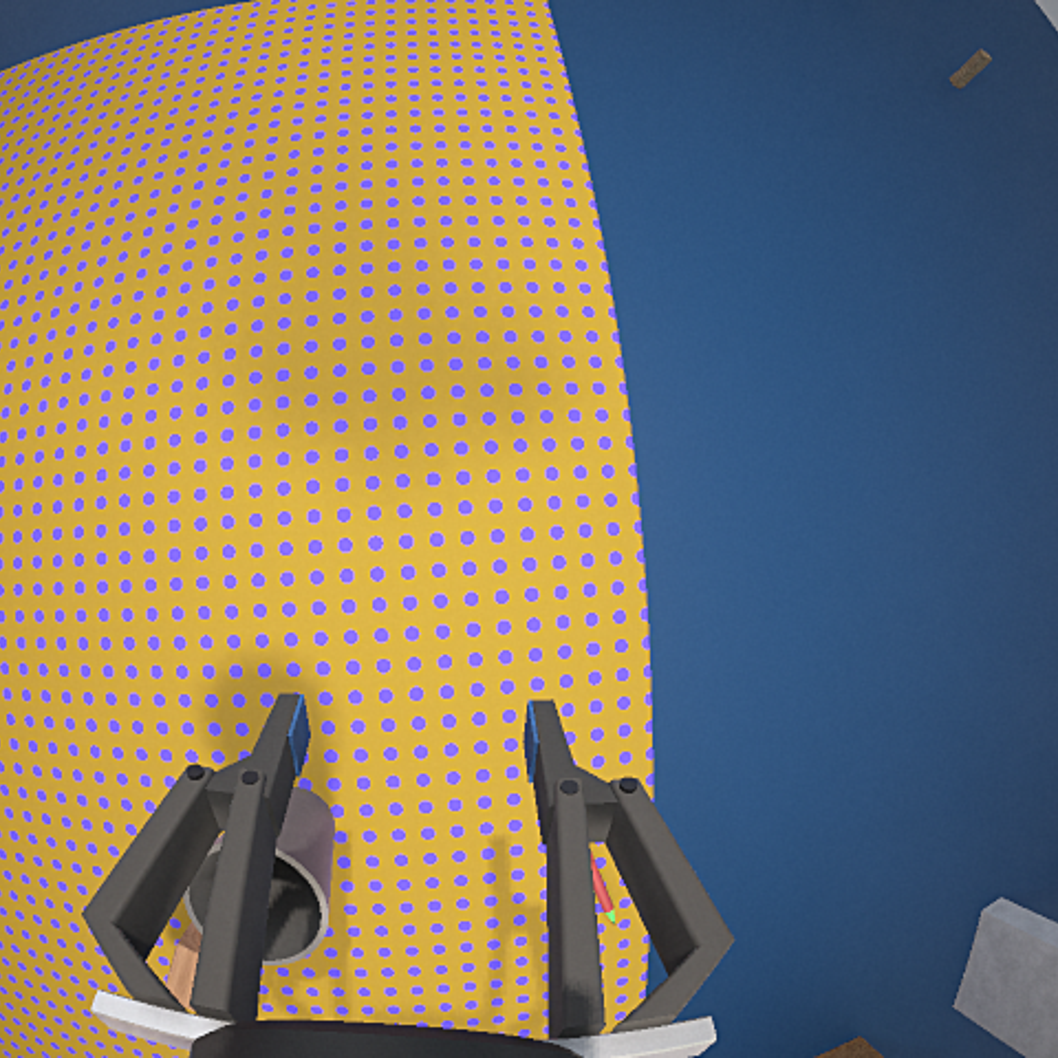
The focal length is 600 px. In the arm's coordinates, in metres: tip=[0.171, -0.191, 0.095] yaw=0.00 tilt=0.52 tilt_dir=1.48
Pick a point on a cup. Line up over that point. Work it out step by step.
Cup: pixel (287, 884)
Spot straight below the gripper: (416, 657)
Error right in the image ≈ -0.070 m
Error up in the image ≈ -0.124 m
Image right, in the arm's axes = (cos(yaw), sin(yaw)) = (cos(0.00), sin(0.00)) = (1.000, 0.000)
Image up, in the arm's axes = (-sin(yaw), cos(yaw)) = (0.000, 1.000)
Move = error right * image right + error up * image up = -0.070 * (1.000, 0.000) + (-0.124) * (0.000, 1.000) = (-0.070, -0.124) m
Goal = tip + move = (0.171, -0.191) + (-0.070, -0.124) = (0.101, -0.315) m
Length of the move = sqrt((-0.070)^2 + (-0.124)^2) = 0.142 m
Already lined up (within 0.02 m)? 0.142 >= 0.02, so no
